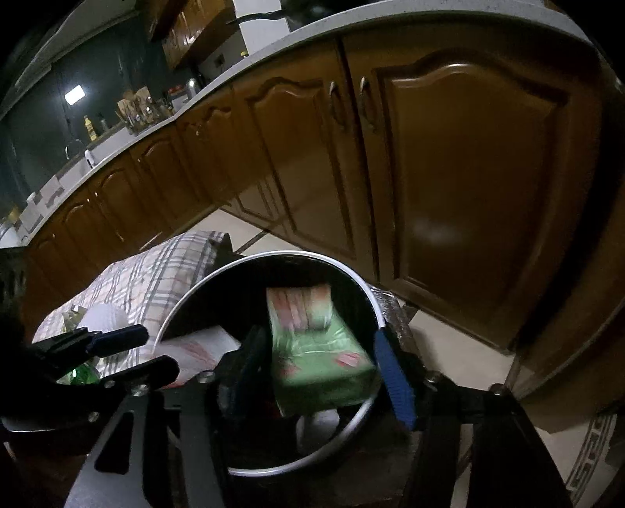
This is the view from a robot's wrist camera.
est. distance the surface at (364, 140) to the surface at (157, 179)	141.3 cm.
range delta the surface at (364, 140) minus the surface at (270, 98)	-7.8 cm.
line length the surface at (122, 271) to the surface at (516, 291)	83.1 cm.
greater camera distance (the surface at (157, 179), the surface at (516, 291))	The surface at (157, 179).
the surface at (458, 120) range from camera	29.7 cm.
